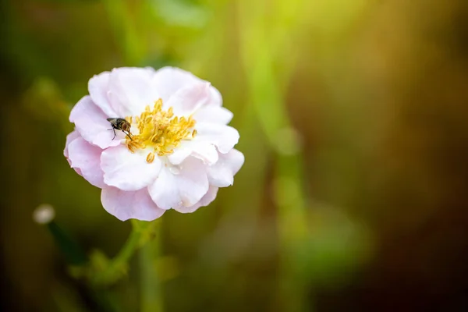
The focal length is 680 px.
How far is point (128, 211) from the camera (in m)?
0.165
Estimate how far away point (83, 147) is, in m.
0.169
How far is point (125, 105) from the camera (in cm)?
18.4
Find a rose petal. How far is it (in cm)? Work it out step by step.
Location: (179, 82)
Edges: (154, 76), (221, 96)
Size in the image = √((221 - 154)² + (96 - 76)²) = 70 px
Physical size ≈ 1.9 cm
Distance from the camera = focal length · physical size / size in the image = 680 · 1.9 / 70 = 18.5 cm
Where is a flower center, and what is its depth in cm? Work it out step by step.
Location: (160, 131)
Edges: (126, 138), (194, 124)
Size in the image = √((194 - 126)² + (138 - 124)²) = 69 px
Physical size ≈ 1.9 cm
Distance from the camera = focal length · physical size / size in the image = 680 · 1.9 / 69 = 18.7 cm
